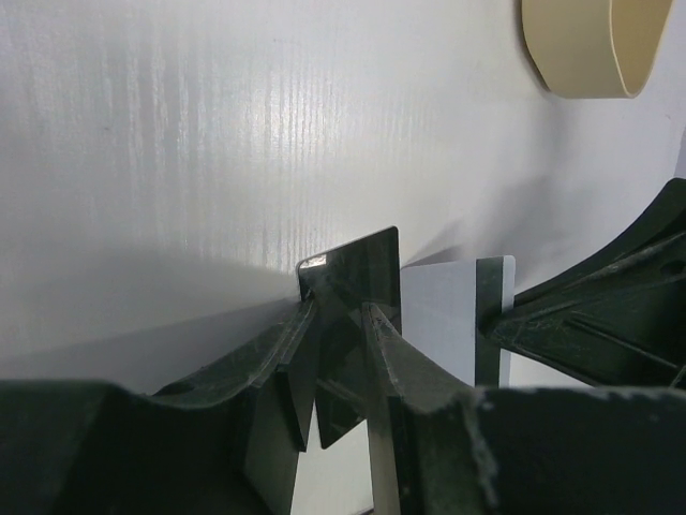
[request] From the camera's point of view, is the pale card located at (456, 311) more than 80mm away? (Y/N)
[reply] Y
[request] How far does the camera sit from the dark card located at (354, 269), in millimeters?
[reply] approximately 162mm
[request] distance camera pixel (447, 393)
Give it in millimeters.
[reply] approximately 73mm
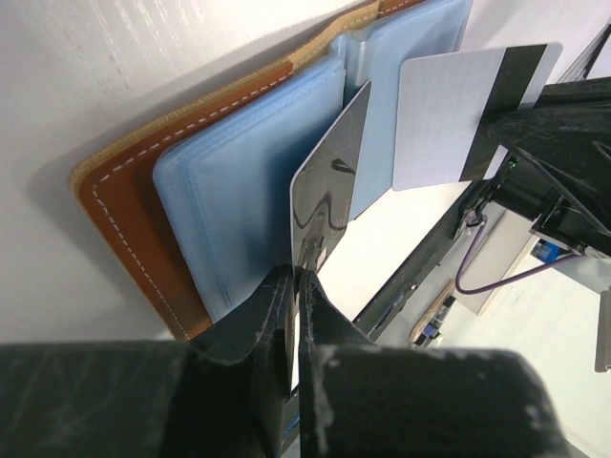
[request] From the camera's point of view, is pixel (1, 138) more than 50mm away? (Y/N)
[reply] Y
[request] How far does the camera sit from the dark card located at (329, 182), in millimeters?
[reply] approximately 133mm
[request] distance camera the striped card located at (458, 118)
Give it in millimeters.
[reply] approximately 159mm
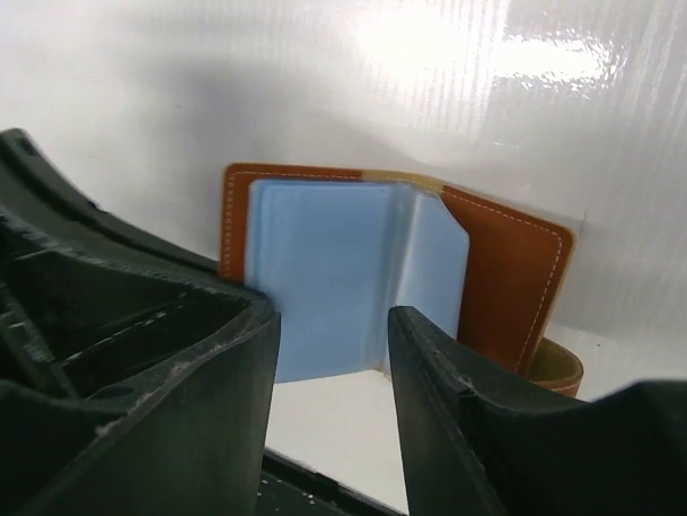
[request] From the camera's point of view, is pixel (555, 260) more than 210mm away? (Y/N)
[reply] N
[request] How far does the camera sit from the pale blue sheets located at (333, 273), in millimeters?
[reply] approximately 185mm
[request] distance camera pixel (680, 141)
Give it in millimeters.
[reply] approximately 160mm
